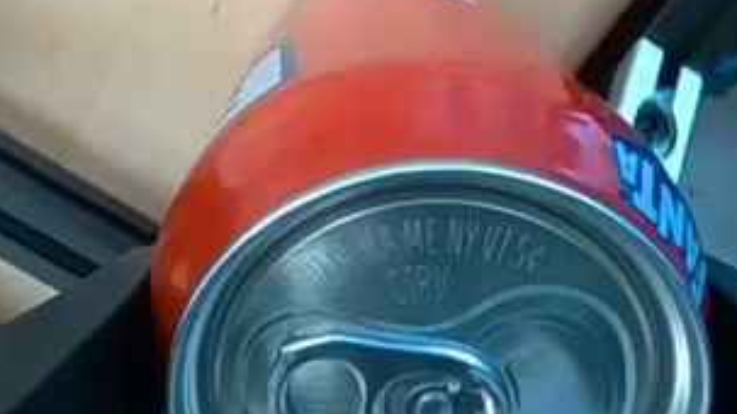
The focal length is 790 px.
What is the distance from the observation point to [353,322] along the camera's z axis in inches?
3.03

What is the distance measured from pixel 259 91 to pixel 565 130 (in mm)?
37

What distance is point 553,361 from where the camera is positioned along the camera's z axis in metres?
0.079

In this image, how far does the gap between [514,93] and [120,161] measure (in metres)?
0.147

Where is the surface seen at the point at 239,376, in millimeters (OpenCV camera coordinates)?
(-13, 17, 79)

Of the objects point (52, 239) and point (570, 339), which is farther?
point (52, 239)

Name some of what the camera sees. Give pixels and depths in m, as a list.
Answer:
- red can (441,337): 0.078 m

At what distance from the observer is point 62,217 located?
0.191 m

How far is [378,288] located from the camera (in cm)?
7.6

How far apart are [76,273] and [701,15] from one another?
0.163 meters

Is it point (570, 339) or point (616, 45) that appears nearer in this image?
point (570, 339)

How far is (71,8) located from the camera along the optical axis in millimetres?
184

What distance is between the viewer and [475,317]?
0.253ft

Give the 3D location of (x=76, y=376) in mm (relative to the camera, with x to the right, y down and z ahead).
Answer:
(-28, 16, 74)

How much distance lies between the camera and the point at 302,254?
0.243ft

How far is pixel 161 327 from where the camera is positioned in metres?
0.085

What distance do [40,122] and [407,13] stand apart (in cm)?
12.7
